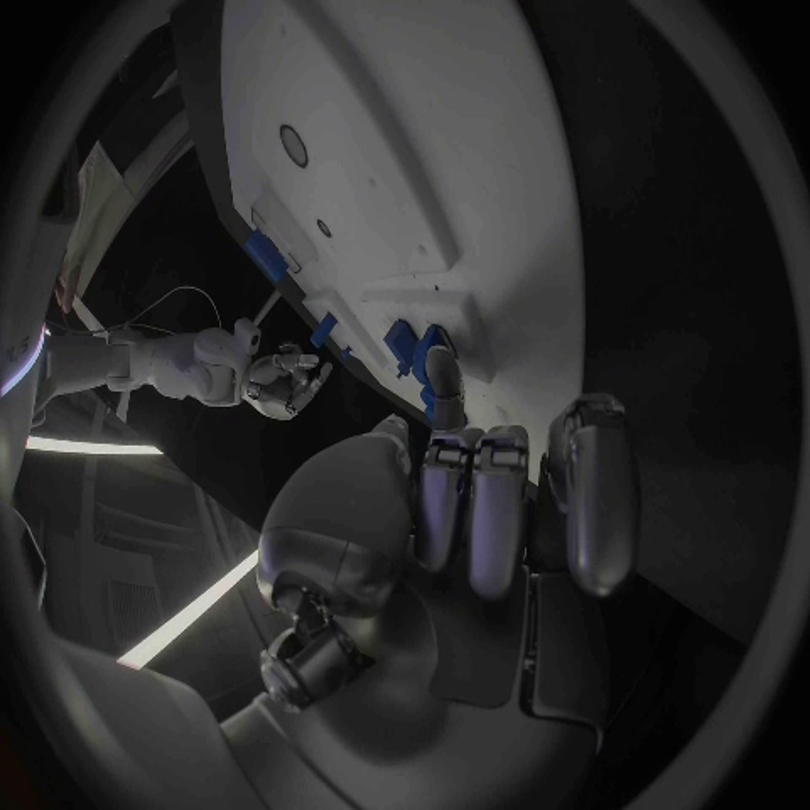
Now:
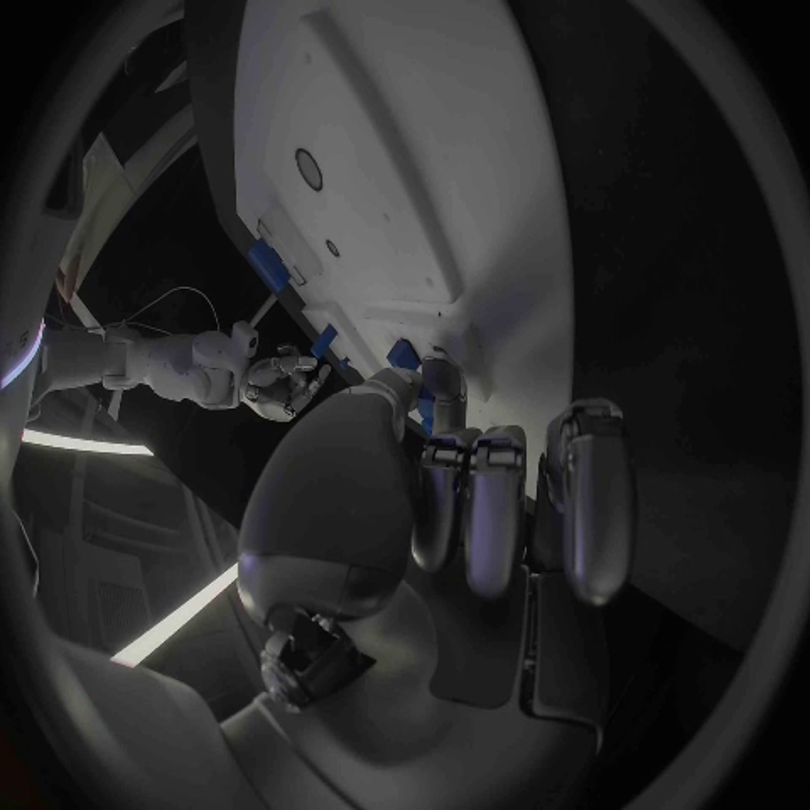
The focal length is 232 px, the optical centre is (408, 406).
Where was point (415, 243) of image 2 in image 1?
[404, 208]
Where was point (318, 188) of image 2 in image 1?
[303, 164]
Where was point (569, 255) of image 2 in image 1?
[575, 205]
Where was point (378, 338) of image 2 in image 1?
[376, 321]
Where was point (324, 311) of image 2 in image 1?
[323, 299]
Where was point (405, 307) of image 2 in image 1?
[401, 285]
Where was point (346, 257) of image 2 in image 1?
[338, 236]
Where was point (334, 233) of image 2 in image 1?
[324, 212]
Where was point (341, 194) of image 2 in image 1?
[327, 167]
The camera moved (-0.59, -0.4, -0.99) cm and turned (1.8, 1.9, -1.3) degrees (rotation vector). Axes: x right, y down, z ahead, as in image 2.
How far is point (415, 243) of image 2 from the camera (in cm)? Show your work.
Match in image 1: (404, 208)
Lens distortion: too large to triangulate
Depth by eye ≈ 9.0 cm
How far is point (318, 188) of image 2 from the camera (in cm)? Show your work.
Match in image 1: (303, 164)
Lens distortion: too large to triangulate
Depth by eye ≈ 10.1 cm
